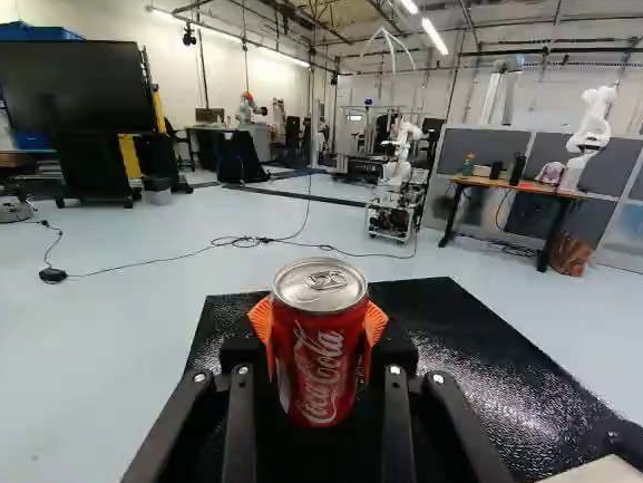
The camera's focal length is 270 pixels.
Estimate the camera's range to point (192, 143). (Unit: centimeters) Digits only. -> 685.8
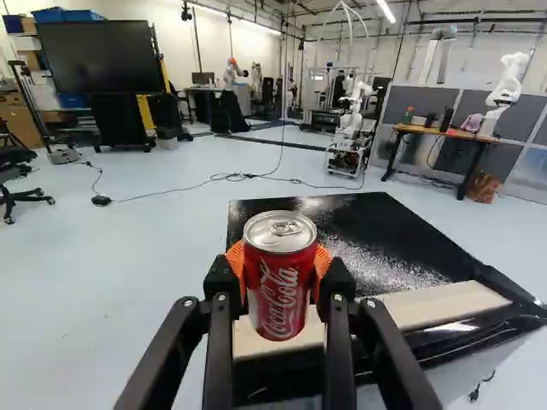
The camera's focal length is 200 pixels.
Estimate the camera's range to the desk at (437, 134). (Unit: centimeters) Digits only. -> 232.7
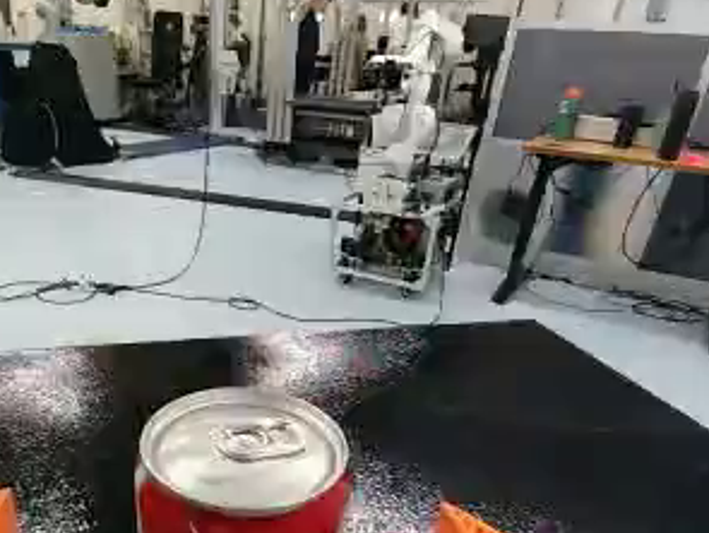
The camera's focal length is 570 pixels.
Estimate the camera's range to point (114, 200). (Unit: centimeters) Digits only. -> 423.5
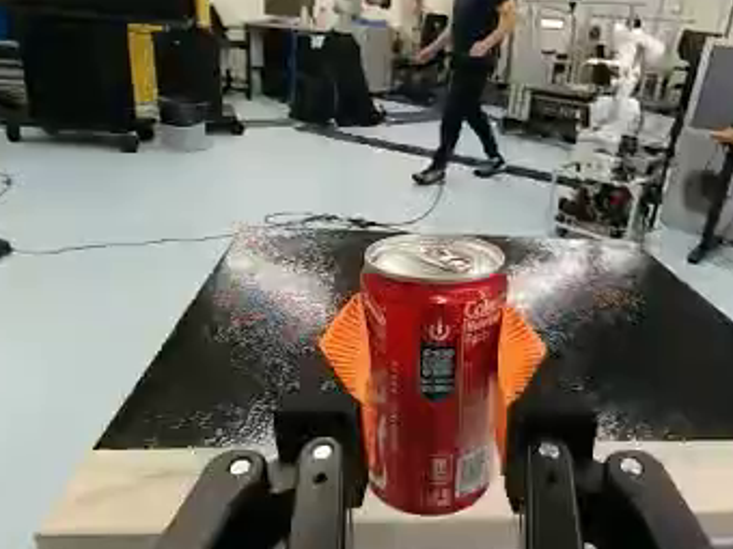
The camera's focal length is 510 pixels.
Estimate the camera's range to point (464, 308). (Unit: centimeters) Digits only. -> 17.4
